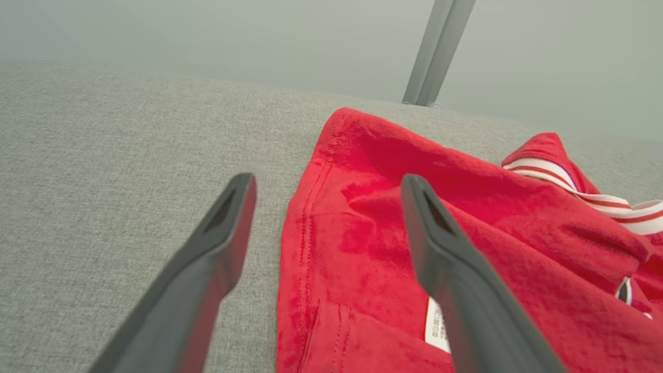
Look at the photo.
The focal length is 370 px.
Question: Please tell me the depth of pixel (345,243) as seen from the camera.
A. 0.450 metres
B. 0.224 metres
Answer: B

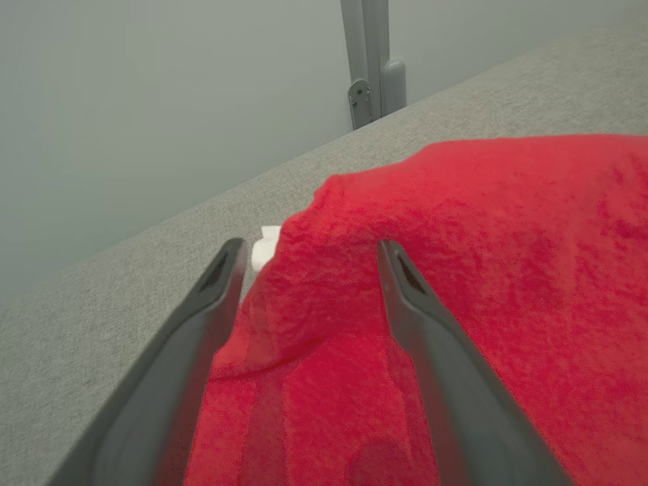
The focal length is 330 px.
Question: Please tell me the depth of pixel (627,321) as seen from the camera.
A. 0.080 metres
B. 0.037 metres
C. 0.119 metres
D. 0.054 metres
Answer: C

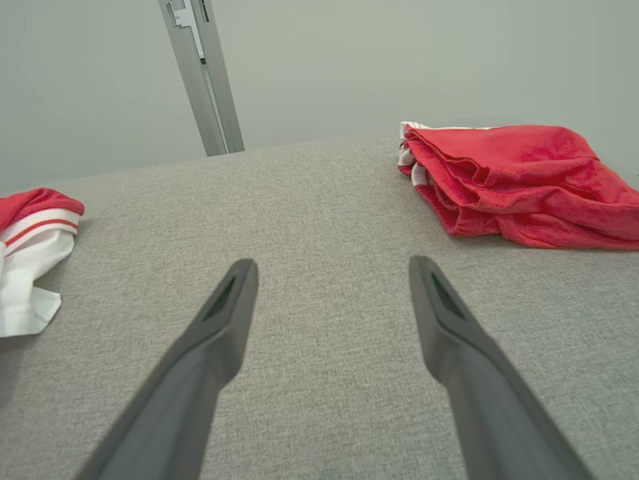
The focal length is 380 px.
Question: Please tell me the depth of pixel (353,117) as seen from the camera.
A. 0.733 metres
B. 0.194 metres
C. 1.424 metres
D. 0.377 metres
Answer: A

